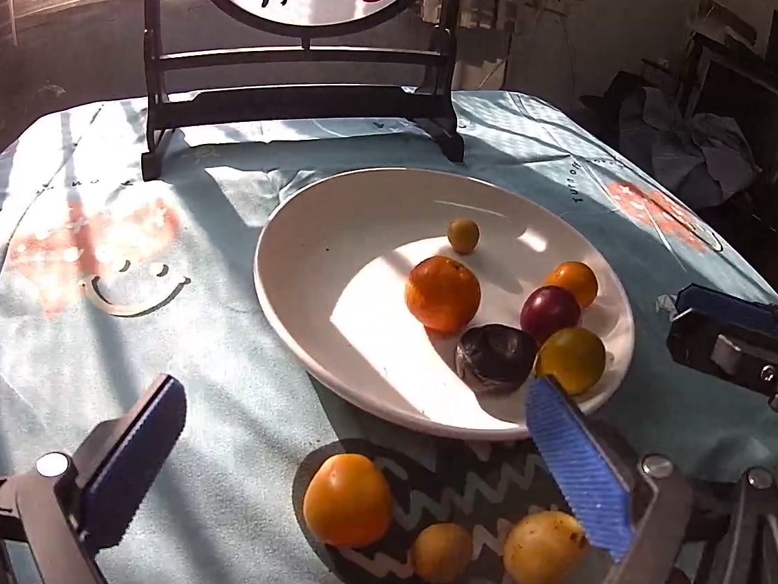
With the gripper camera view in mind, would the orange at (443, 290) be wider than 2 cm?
Yep

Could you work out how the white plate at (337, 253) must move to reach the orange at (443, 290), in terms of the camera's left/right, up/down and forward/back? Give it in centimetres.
6.2 cm right, then 2.1 cm down, then 7.4 cm back

